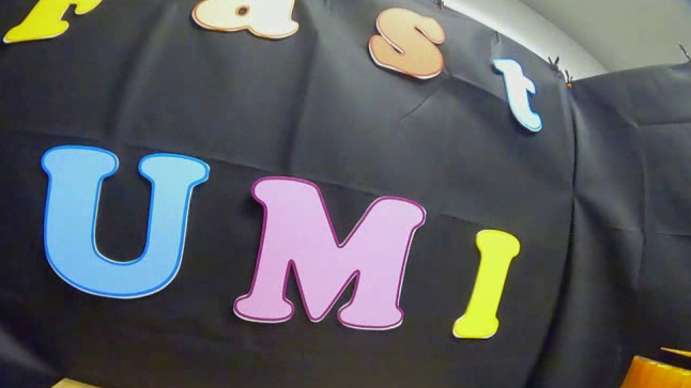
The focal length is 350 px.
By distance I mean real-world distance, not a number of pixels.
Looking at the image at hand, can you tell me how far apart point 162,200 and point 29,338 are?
0.521 m

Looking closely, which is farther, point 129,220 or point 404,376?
point 404,376

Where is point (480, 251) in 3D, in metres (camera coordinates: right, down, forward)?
(0.334, 0.146, 0.793)

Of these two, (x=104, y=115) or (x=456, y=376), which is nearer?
(x=104, y=115)

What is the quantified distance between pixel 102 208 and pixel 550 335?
126.4 centimetres

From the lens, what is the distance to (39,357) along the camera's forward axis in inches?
19.01

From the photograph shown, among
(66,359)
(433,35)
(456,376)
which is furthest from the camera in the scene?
(433,35)

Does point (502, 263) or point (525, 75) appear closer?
point (502, 263)

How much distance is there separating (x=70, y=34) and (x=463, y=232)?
1062mm

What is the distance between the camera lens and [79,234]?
49.6 centimetres

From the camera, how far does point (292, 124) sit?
672 millimetres

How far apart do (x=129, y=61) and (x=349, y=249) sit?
636mm

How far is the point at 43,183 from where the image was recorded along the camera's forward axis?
481 millimetres

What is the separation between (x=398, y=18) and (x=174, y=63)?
0.604m

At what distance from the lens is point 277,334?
24.59 inches

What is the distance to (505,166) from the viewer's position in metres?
0.862

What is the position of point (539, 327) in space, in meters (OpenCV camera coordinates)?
(0.614, 0.420, 0.862)

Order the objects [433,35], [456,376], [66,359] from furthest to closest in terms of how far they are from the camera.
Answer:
1. [433,35]
2. [456,376]
3. [66,359]

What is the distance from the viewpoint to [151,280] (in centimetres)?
53.8

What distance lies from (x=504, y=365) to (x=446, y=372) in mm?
223

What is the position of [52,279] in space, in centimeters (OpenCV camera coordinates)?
(-56.8, 16.6, 47.9)

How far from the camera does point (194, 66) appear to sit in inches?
24.39

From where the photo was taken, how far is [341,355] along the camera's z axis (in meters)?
0.669
